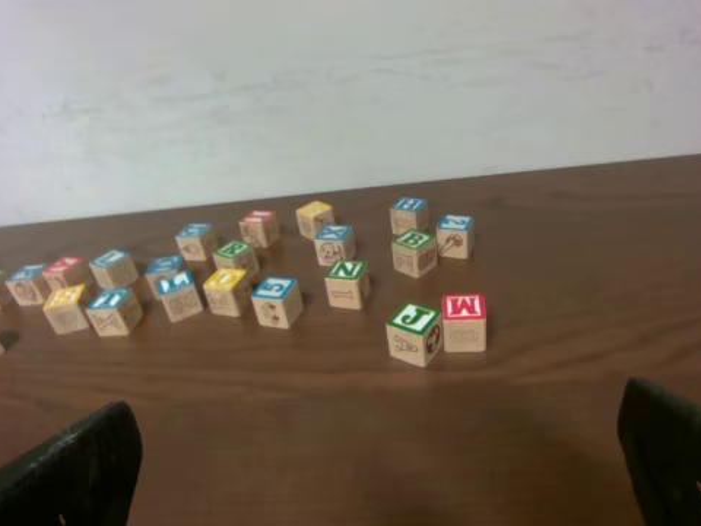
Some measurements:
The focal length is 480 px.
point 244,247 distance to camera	46.0 centimeters.
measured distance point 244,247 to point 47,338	19.3 centimeters.
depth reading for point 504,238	46.0 centimeters.
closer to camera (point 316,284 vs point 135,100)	Point 316,284.
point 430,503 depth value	24.9 centimeters.
